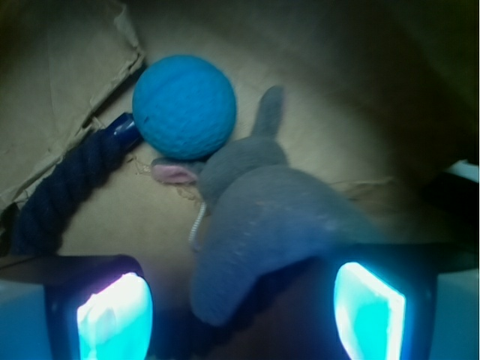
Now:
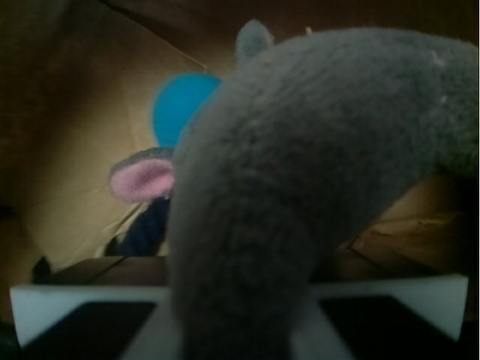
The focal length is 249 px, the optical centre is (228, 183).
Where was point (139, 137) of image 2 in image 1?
[57, 92]
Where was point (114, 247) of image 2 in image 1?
[13, 218]
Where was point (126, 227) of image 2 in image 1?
[29, 193]
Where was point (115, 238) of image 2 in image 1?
[15, 205]
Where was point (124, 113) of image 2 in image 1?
[45, 65]
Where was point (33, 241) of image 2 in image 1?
out of view
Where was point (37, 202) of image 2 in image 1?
out of view
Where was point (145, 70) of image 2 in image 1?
[74, 21]
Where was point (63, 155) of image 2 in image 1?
out of view
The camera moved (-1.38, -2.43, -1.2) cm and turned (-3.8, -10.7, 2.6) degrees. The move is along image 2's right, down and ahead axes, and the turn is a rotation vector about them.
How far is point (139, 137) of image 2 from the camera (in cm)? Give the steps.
In image 1: (57, 92)
Lens distortion: too large to triangulate
Estimated depth: about 14.1 cm
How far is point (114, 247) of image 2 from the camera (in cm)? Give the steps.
In image 1: (13, 218)
Lens distortion: too large to triangulate
Estimated depth: about 13.4 cm
